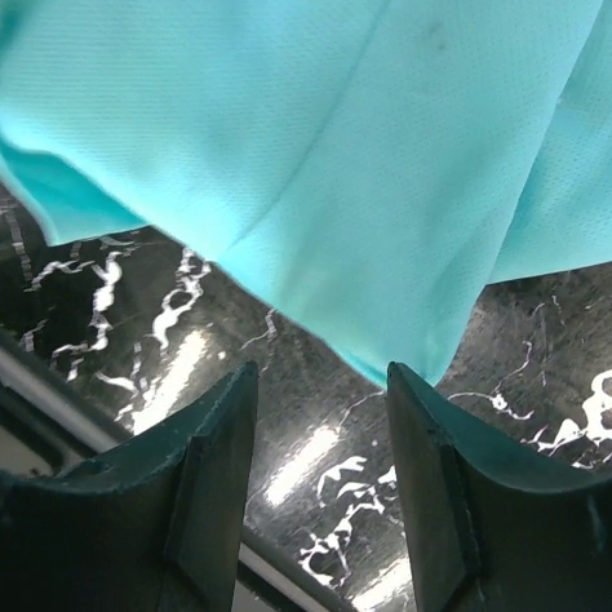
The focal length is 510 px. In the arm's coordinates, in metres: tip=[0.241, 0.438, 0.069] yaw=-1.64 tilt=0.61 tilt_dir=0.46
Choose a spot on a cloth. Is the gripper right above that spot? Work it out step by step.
Cloth: pixel (376, 154)
Going straight down, the gripper lands at: (368, 311)
Gap right in the image ≈ 0.013 m
Gap up in the image ≈ 0.062 m
Image right, in the arm's axes = (cos(yaw), sin(yaw)) = (cos(-1.64), sin(-1.64)) = (-0.069, -0.998)
Image up, in the arm's axes = (-sin(yaw), cos(yaw)) = (0.998, -0.069)
Move = gap right × image right + gap up × image up = 0.013 × (-0.069, -0.998) + 0.062 × (0.998, -0.069) = (0.061, -0.017) m
Target = tip + move = (0.241, 0.438) + (0.061, -0.017) = (0.302, 0.421) m
Length of the move = √(0.061² + (-0.017)²) = 0.063 m
Lined up (within 0.02 m)? 0.063 ≥ 0.02, so no
